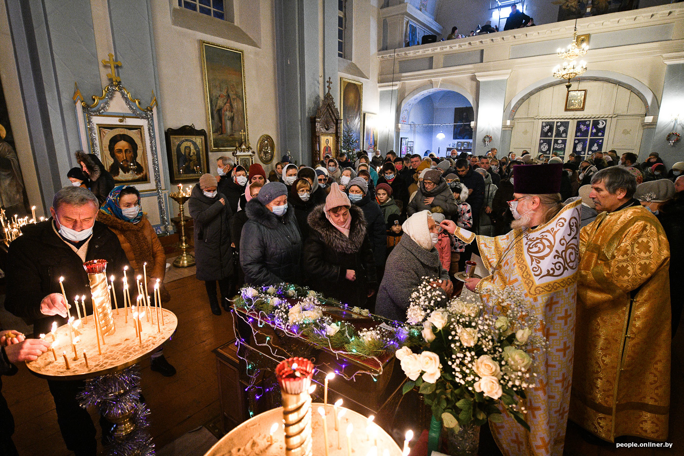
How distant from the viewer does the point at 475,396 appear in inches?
52.7

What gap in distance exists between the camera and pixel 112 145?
6512 mm

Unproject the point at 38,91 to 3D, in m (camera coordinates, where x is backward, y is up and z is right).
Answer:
(-5.71, 2.32, -5.16)

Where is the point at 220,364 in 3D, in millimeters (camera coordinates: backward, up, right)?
(-2248, -915, -816)

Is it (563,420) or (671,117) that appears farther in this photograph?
(671,117)

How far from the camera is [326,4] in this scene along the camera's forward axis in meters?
10.7

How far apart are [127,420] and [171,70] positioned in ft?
26.6

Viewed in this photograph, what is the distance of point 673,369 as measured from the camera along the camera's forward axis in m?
3.30

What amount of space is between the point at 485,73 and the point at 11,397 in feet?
50.4

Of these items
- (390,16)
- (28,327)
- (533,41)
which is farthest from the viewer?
(390,16)

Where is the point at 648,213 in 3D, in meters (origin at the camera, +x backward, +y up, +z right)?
(-2.19, 0.10, 1.99)

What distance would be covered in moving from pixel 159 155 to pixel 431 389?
7.63m

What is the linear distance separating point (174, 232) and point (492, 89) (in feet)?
41.2

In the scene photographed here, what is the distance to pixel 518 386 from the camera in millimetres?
1361

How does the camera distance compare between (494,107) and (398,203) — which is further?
(494,107)

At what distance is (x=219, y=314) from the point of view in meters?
4.34

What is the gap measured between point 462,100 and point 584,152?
8.37 m

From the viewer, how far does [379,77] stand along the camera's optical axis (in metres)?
16.0

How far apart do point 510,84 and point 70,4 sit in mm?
13447

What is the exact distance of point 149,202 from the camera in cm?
728

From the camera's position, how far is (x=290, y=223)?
3.17 m

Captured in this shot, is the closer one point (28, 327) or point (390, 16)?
point (28, 327)

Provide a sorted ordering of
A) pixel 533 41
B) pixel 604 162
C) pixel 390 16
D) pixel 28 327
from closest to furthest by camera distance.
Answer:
pixel 28 327 → pixel 604 162 → pixel 533 41 → pixel 390 16
